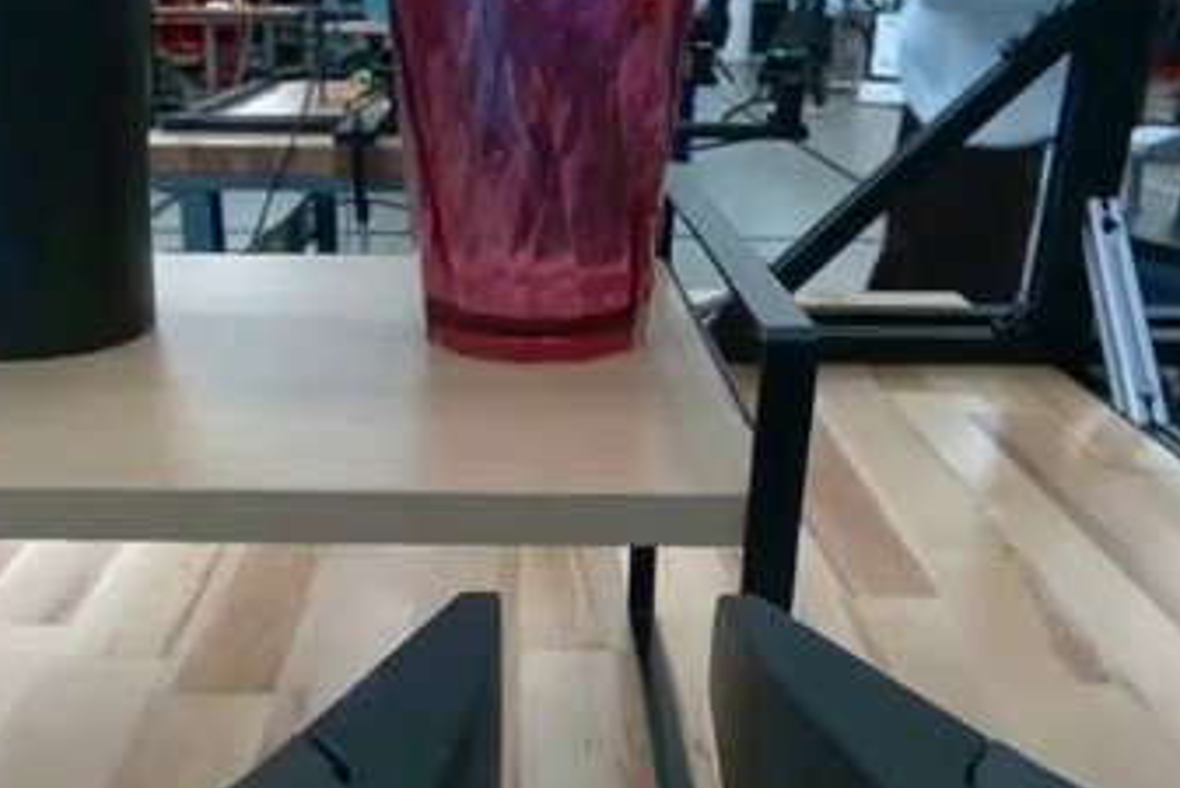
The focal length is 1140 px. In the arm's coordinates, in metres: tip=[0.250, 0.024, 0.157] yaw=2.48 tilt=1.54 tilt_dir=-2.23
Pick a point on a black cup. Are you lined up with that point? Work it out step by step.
Black cup: pixel (12, 57)
Going straight down, the gripper lands: below the image
Error right in the image ≈ -0.128 m
Error up in the image ≈ 0.177 m
Image right, in the arm's axes = (cos(yaw), sin(yaw)) = (cos(2.48), sin(2.48)) = (-0.789, 0.614)
Image up, in the arm's axes = (-sin(yaw), cos(yaw)) = (-0.614, -0.789)
Move = error right × image right + error up × image up = -0.128 × (-0.789, 0.614) + 0.177 × (-0.614, -0.789) = (-0.008, -0.218) m
New position = tip + move = (0.250, 0.024) + (-0.008, -0.218) = (0.242, -0.194) m
Distance to move = √((-0.008)² + (-0.218)²) = 0.218 m
Lined up (within 0.02 m)? 0.218 ≥ 0.02, so no
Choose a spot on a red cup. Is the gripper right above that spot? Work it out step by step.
Red cup: pixel (533, 57)
Going straight down, the gripper lands: below the image
Error right in the image ≈ -0.008 m
Error up in the image ≈ 0.180 m
Image right, in the arm's axes = (cos(yaw), sin(yaw)) = (cos(2.48), sin(2.48)) = (-0.789, 0.614)
Image up, in the arm's axes = (-sin(yaw), cos(yaw)) = (-0.614, -0.789)
Move = error right × image right + error up × image up = -0.008 × (-0.789, 0.614) + 0.180 × (-0.614, -0.789) = (-0.104, -0.147) m
New position = tip + move = (0.250, 0.024) + (-0.104, -0.147) = (0.146, -0.123) m
Distance to move = √((-0.104)² + (-0.147)²) = 0.180 m
Lined up (within 0.02 m)? 0.180 ≥ 0.02, so no
